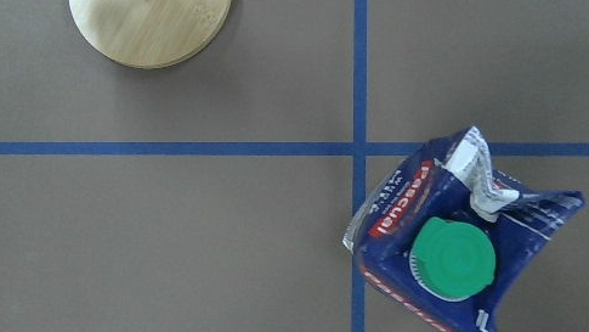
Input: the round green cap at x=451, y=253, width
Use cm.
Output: It measures about 3.6 cm.
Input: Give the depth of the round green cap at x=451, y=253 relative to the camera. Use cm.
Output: Depth: 22.7 cm.
